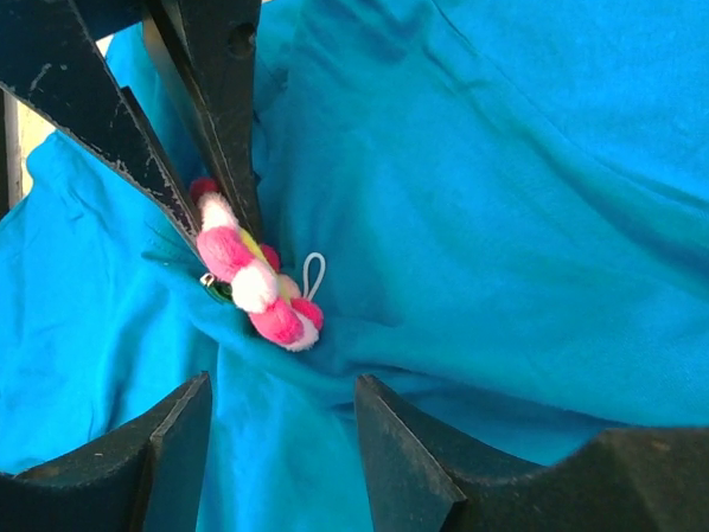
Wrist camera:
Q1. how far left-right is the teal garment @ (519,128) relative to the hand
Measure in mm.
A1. Right: 76 millimetres.

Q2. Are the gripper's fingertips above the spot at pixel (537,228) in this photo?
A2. No.

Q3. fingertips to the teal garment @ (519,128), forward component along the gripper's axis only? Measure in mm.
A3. 61 millimetres.

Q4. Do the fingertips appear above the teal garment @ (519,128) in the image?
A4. No.

